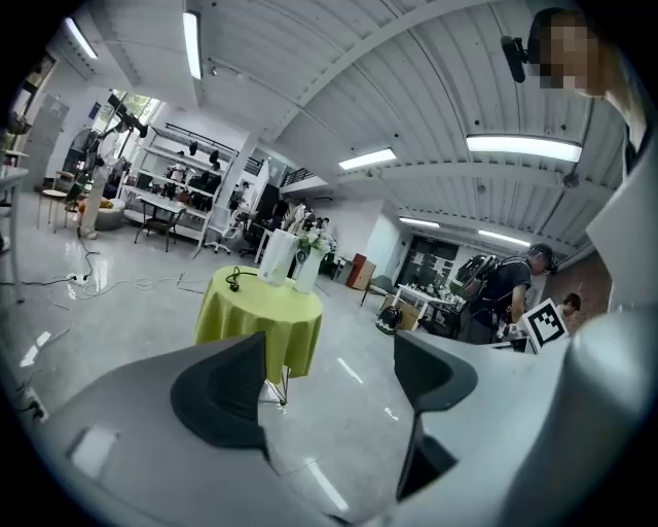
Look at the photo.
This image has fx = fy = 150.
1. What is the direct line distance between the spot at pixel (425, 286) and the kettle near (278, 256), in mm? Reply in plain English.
In the real scene, the spot at pixel (425, 286) and the kettle near (278, 256) are separated by 3233 millimeters, point to point.
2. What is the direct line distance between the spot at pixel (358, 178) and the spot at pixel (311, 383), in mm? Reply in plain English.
In the real scene, the spot at pixel (358, 178) and the spot at pixel (311, 383) are separated by 3870 millimeters, point to point.
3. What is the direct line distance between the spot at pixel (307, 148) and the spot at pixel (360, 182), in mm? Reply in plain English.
In the real scene, the spot at pixel (307, 148) and the spot at pixel (360, 182) are separated by 1587 millimeters, point to point.
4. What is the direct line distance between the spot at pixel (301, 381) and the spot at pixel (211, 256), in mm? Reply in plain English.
In the real scene, the spot at pixel (301, 381) and the spot at pixel (211, 256) are separated by 2463 millimeters, point to point.
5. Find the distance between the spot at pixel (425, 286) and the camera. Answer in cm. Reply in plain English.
The depth of the spot at pixel (425, 286) is 294 centimeters.
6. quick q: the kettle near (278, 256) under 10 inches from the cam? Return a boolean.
false
